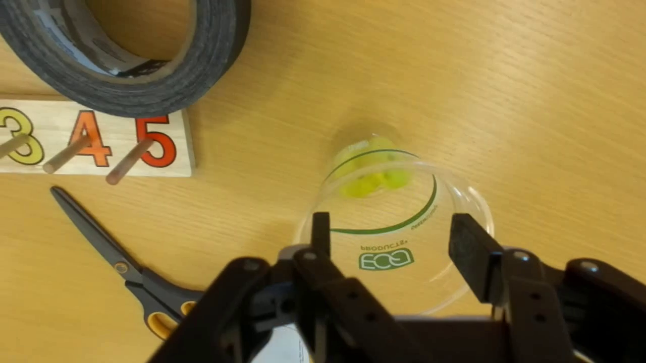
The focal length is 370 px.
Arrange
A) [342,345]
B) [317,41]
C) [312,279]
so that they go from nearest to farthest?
[342,345] < [312,279] < [317,41]

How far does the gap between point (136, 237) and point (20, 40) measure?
0.171m

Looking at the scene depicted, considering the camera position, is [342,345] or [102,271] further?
[102,271]

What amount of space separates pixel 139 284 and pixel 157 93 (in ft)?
0.652

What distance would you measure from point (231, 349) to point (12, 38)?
0.186m

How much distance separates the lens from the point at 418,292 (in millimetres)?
337

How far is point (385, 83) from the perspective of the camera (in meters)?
0.244

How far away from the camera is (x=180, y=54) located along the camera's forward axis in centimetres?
18.7

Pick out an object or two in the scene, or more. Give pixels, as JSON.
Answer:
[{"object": "clear cup", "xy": [386, 232]}]

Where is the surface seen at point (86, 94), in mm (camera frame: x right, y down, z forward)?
(-127, -48, 197)

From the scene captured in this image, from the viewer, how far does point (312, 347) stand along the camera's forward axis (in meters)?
0.110

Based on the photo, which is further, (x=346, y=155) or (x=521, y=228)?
(x=521, y=228)

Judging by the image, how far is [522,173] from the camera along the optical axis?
0.278 metres

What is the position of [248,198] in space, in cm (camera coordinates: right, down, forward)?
(-5.9, 1.1, 28.7)

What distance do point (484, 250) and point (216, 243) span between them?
0.230m

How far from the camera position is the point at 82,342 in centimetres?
36.7

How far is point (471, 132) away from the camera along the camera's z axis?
0.262 m

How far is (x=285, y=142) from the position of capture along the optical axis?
26.3 centimetres
